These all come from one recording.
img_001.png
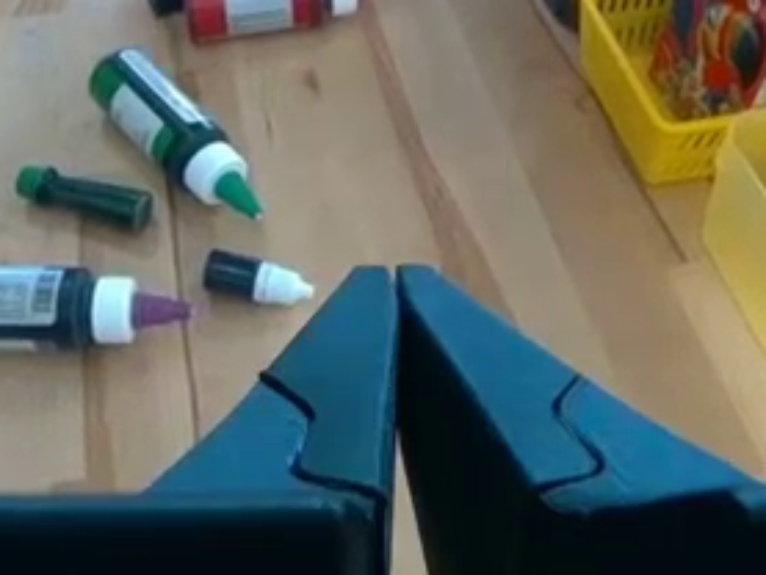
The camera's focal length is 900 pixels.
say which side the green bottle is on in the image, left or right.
left
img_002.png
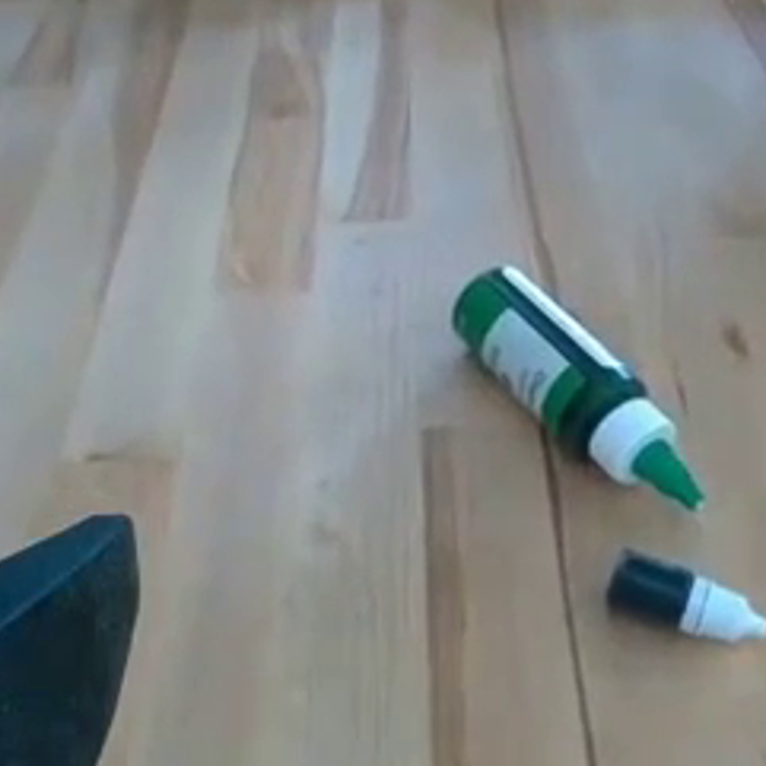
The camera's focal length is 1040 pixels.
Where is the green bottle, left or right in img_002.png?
right
